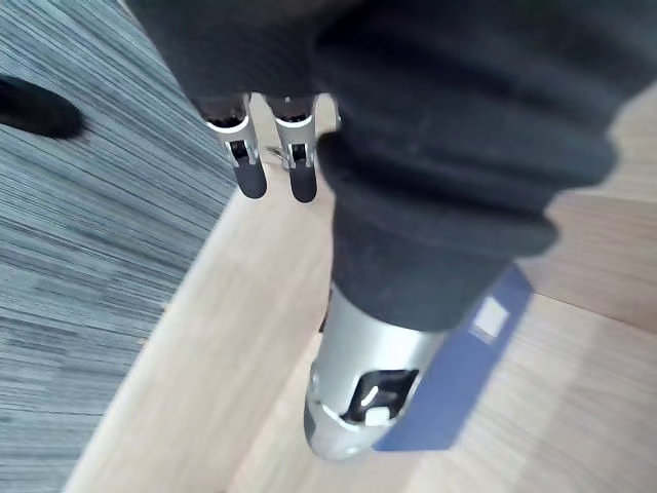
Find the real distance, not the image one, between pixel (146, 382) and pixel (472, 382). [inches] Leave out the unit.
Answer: 23.2
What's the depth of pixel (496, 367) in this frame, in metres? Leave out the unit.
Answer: 0.521
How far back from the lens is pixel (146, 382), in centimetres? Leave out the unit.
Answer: 59.9
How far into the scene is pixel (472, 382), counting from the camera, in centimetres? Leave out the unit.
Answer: 47.5
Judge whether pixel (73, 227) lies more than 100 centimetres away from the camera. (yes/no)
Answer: No
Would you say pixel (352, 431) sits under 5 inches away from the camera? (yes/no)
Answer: Yes
